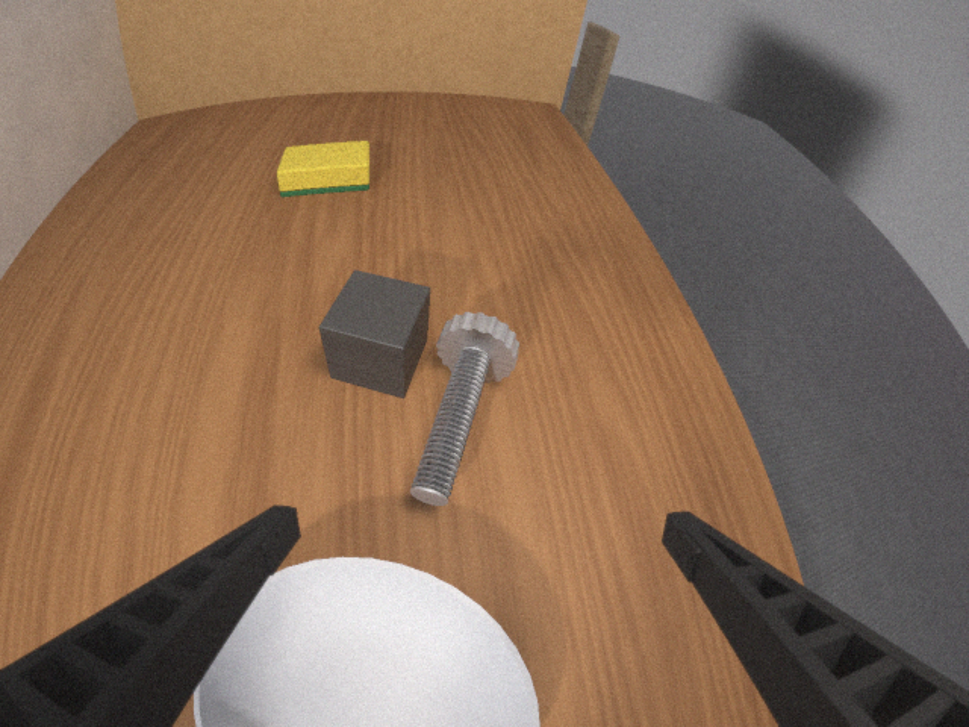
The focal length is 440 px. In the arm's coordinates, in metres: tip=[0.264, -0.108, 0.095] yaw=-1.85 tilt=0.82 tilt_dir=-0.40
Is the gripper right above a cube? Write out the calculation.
Cube: at (376, 332)
Spot straight below the gripper: (452, 587)
Error right in the picture ≈ -0.048 m
Error up in the picture ≈ 0.123 m
Picture right, in the arm's axes = (cos(yaw), sin(yaw)) = (cos(-1.85), sin(-1.85)) = (-0.276, -0.961)
Picture up, in the arm's axes = (-sin(yaw), cos(yaw)) = (0.961, -0.276)
Move = error right · picture right + error up · picture up = -0.048 · (-0.276, -0.961) + 0.123 · (0.961, -0.276) = (0.131, 0.012) m
Goal = tip + move = (0.264, -0.108) + (0.131, 0.012) = (0.395, -0.096) m
Distance to move = √(0.131² + 0.012²) = 0.132 m
Lined up (within 0.02 m)? 0.132 ≥ 0.02, so no
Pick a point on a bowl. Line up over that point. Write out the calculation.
Bowl: at (365, 655)
Spot straight below the gripper: (452, 587)
Error right in the picture ≈ -0.038 m
Error up in the picture ≈ -0.034 m
Picture right, in the arm's axes = (cos(yaw), sin(yaw)) = (cos(-1.85), sin(-1.85)) = (-0.276, -0.961)
Picture up, in the arm's axes = (-sin(yaw), cos(yaw)) = (0.961, -0.276)
Move = error right · picture right + error up · picture up = -0.038 · (-0.276, -0.961) + (-0.034) · (0.961, -0.276) = (-0.022, 0.046) m
Goal = tip + move = (0.264, -0.108) + (-0.022, 0.046) = (0.242, -0.062) m
Distance to move = √((-0.022)² + 0.046²) = 0.051 m
Lined up before moving (within 0.02 m)? 0.051 ≥ 0.02, so no
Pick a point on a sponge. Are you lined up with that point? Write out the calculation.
Sponge: at (324, 168)
Spot straight below the gripper: (452, 587)
Error right in the picture ≈ -0.139 m
Error up in the picture ≈ 0.336 m
Picture right, in the arm's axes = (cos(yaw), sin(yaw)) = (cos(-1.85), sin(-1.85)) = (-0.276, -0.961)
Picture up, in the arm's axes = (-sin(yaw), cos(yaw)) = (0.961, -0.276)
Move = error right · picture right + error up · picture up = -0.139 · (-0.276, -0.961) + 0.336 · (0.961, -0.276) = (0.361, 0.041) m
Goal = tip + move = (0.264, -0.108) + (0.361, 0.041) = (0.625, -0.067) m
Distance to move = √(0.361² + 0.041²) = 0.363 m
Lined up (within 0.02 m)? 0.363 ≥ 0.02, so no
